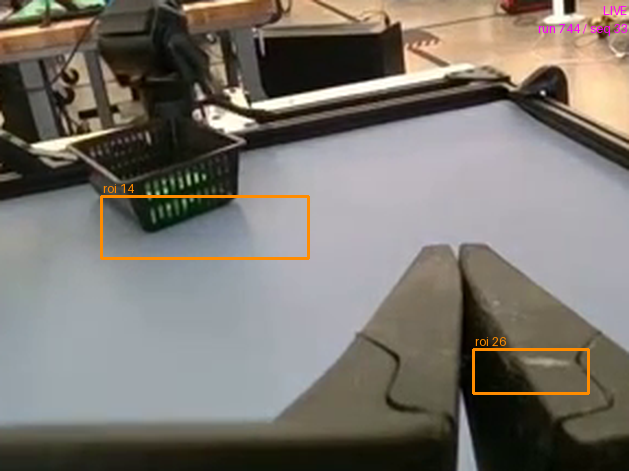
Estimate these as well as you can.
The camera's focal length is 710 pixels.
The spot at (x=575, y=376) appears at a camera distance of 2.6 inches.
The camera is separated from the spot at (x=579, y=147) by 24.5 inches.
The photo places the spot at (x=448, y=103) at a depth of 30.4 inches.
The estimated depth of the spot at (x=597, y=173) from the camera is 22.3 inches.
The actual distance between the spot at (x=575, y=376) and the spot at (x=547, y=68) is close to 29.0 inches.
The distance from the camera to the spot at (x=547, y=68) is 29.1 inches.
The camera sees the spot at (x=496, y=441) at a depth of 3.2 inches.
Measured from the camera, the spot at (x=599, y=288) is 16.6 inches away.
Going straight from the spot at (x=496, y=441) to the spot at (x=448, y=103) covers 28.5 inches.
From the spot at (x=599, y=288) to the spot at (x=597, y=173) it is 7.0 inches.
